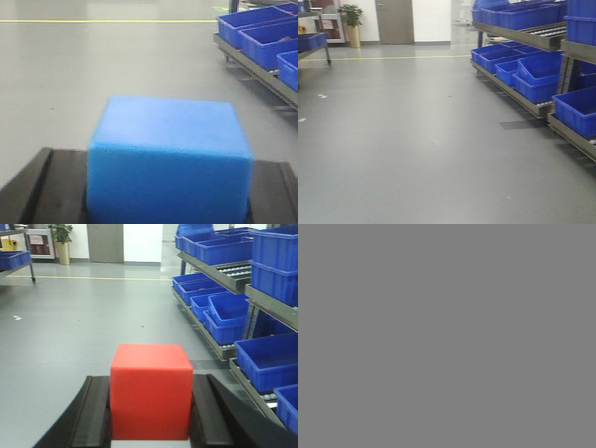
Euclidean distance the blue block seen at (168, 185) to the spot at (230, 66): 3.30m
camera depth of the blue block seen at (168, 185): 0.09m
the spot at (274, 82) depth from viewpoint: 2.51m
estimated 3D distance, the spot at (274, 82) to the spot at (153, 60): 1.12m
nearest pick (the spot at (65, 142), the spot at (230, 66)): the spot at (65, 142)
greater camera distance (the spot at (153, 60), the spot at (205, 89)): the spot at (153, 60)
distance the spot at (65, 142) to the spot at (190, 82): 1.08m
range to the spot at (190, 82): 3.01m
